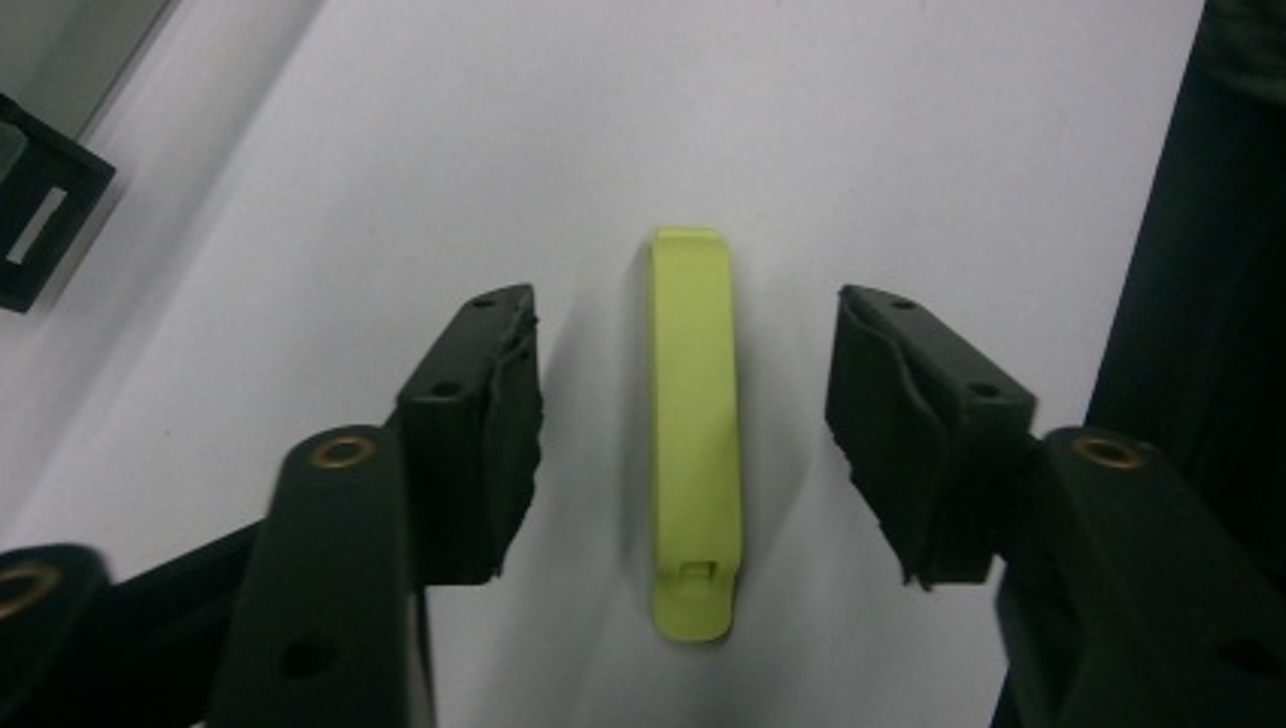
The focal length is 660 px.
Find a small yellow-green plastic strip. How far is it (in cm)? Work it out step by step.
Position in the image: (693, 347)
Edge pixels: (697, 229), (697, 638)
Size in pixels = 638 - 229 = 409 px
Physical size: about 6.7 cm
Depth = focal length * physical size / size in pixels = 660 * 6.7 / 409 = 10.8 cm
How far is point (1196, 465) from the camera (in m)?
0.172
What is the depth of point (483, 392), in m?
0.075
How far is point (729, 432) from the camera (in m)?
0.104
